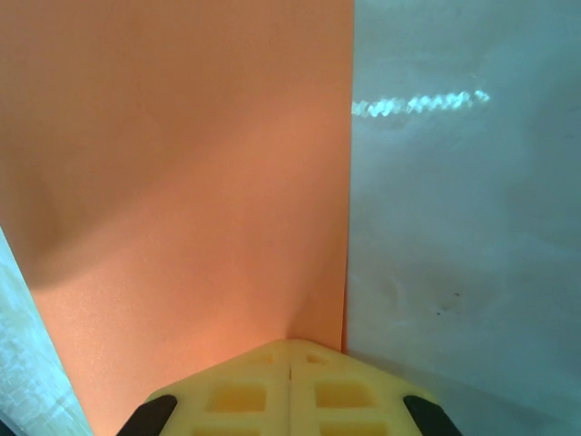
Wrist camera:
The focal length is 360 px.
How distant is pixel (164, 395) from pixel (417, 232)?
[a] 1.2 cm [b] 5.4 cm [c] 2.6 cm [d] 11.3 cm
b
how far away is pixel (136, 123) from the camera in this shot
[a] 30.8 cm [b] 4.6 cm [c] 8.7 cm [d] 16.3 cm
c
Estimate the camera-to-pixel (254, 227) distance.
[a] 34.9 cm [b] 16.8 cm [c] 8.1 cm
c
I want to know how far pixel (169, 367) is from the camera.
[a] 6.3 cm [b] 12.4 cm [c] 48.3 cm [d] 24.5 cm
b
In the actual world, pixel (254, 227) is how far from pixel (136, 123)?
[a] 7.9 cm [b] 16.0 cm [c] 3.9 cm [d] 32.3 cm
c
